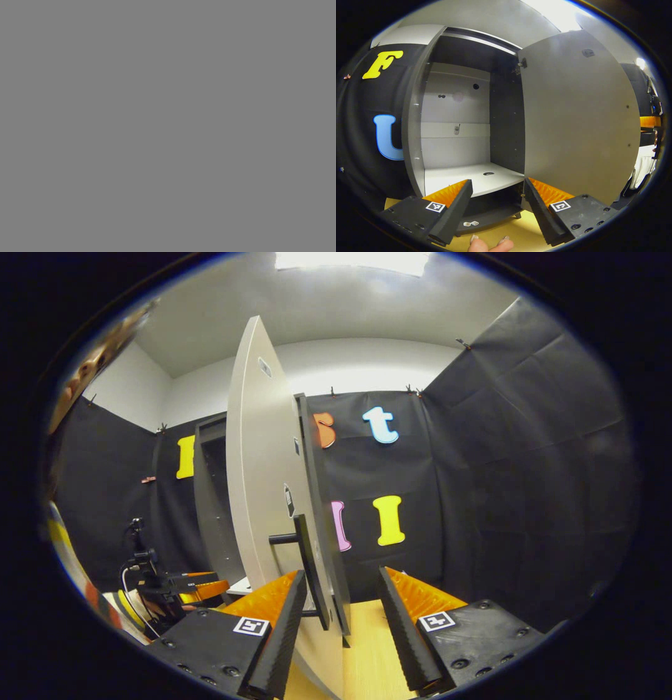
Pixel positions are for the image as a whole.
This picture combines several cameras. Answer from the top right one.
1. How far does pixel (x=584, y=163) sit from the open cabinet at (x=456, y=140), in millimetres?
532 mm
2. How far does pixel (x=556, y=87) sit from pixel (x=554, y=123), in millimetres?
128 mm
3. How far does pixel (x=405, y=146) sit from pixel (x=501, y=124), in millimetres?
426 mm
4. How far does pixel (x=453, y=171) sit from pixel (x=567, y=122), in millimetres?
500 mm
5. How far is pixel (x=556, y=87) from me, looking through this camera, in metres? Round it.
0.30 m
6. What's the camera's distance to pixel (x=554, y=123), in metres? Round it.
0.31 m
